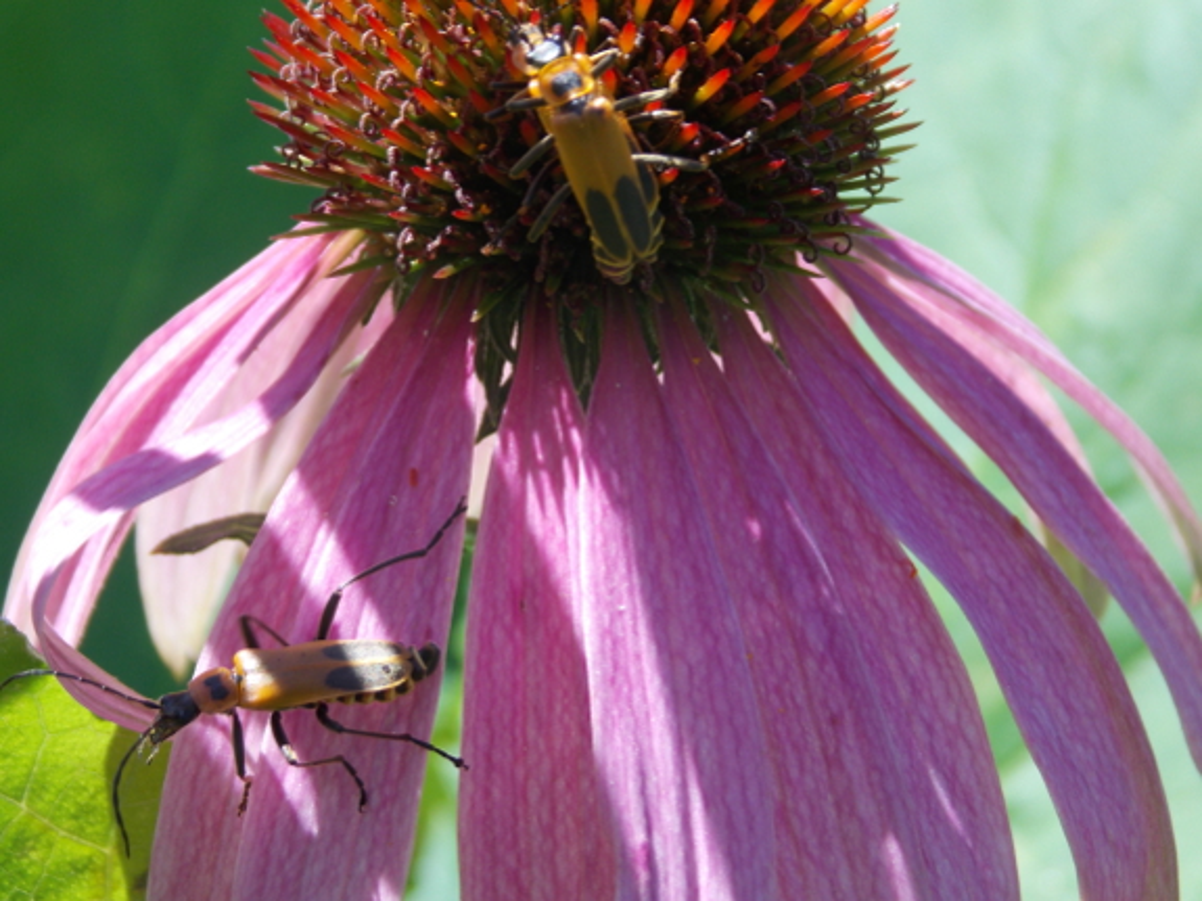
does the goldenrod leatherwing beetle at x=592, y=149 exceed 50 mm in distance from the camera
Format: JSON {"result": true}
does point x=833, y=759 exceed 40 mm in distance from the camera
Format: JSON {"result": true}
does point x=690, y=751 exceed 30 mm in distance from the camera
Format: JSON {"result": true}
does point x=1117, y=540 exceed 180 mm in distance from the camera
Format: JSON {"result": false}
